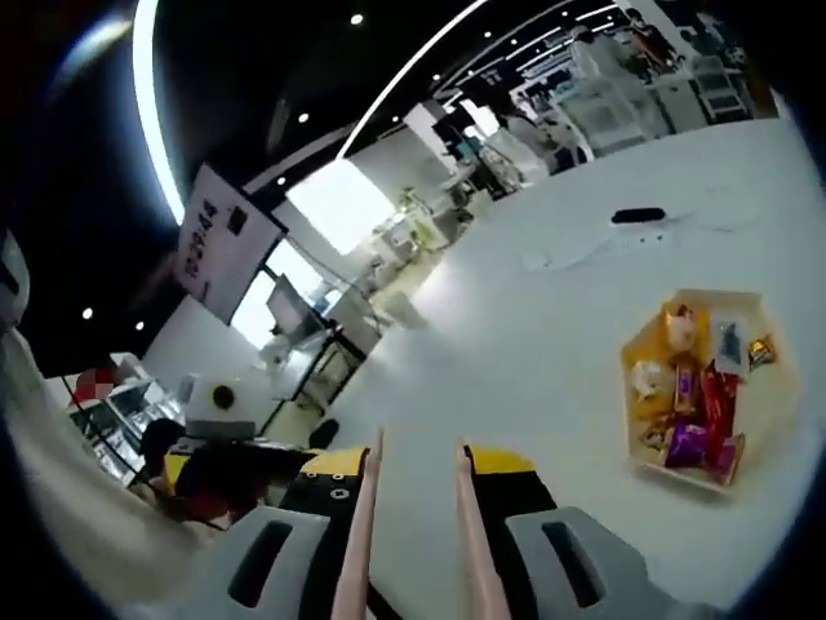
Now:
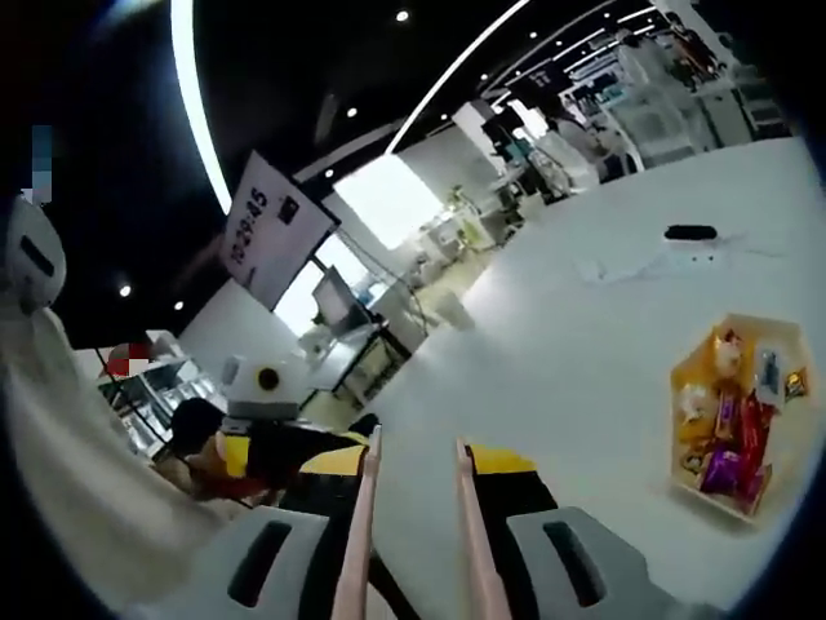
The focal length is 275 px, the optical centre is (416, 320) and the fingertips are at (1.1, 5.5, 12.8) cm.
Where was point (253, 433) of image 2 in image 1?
[202, 453]
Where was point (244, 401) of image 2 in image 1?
[201, 420]
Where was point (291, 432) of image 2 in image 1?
[250, 450]
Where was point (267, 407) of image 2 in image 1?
[225, 426]
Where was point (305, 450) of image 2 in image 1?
[269, 467]
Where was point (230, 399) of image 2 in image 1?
[187, 418]
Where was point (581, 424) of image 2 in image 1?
[537, 412]
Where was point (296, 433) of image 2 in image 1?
[255, 451]
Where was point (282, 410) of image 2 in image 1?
[240, 428]
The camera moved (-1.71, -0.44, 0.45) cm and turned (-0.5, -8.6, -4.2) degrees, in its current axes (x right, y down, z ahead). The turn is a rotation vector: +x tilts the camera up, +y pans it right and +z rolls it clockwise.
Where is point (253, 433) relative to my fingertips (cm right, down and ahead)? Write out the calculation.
Match in image 1: (202, 453)
Lens distortion: too large to triangulate
Depth by eye ≈ 21.2 cm
Right of the camera ≈ -15.5 cm
Down from the camera ≈ 10.7 cm
From the fingertips = (right, down, depth) - fingertips = (-15.5, 10.7, 21.2) - (1.1, 5.5, 12.8) = (-16.6, 5.2, 8.4) cm
Between the fingers? no
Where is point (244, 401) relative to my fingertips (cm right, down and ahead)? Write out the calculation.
Match in image 1: (201, 420)
Lens distortion: too large to triangulate
Depth by eye ≈ 22.5 cm
Right of the camera ≈ -17.0 cm
Down from the camera ≈ 8.0 cm
From the fingertips = (right, down, depth) - fingertips = (-17.0, 8.0, 22.5) - (1.1, 5.5, 12.8) = (-18.1, 2.5, 9.7) cm
Between the fingers? no
